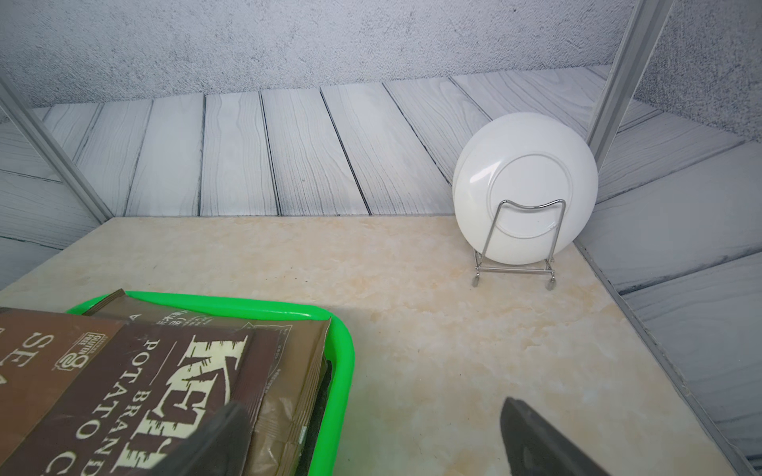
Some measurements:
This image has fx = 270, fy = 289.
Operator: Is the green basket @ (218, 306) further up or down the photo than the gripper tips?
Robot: up
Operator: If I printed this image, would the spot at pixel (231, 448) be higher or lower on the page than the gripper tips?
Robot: lower
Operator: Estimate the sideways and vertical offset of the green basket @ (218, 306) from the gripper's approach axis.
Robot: 183 mm left and 100 mm down
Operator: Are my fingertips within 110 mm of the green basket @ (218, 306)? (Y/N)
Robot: N
